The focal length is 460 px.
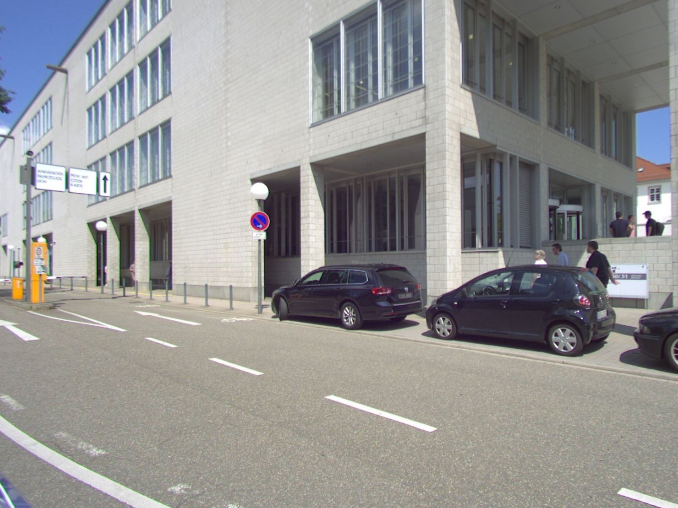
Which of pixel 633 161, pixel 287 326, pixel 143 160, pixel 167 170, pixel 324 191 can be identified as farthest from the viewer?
pixel 143 160

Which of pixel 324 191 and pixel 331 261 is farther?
pixel 331 261

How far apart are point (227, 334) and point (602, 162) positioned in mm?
17275

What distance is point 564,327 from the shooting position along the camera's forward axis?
23.9 feet

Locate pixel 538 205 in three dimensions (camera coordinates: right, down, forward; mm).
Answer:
(6729, -1583, 15061)

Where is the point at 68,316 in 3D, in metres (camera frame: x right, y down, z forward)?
(-8.42, 1.91, 14.66)

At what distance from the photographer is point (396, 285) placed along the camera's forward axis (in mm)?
10243

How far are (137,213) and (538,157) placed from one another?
73.3 ft

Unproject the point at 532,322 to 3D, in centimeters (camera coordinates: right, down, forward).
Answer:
(330, 113, 762)

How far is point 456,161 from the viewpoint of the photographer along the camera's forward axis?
11636mm

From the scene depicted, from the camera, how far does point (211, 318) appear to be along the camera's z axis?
14.1 metres

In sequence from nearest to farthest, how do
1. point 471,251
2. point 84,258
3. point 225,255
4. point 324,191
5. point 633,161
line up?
point 471,251 < point 324,191 < point 225,255 < point 633,161 < point 84,258

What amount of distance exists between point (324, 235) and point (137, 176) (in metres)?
16.9

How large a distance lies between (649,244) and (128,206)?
27.3 m

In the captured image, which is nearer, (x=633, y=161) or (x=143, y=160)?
(x=633, y=161)

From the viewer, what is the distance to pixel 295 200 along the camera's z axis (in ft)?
72.3

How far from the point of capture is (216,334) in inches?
410

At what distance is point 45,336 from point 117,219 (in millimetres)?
23342

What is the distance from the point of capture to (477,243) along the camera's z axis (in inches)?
533

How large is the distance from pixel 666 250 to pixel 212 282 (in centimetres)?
1689

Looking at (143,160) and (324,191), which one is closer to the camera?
(324,191)

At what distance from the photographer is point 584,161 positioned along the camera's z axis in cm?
1782

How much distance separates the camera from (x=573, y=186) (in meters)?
19.4
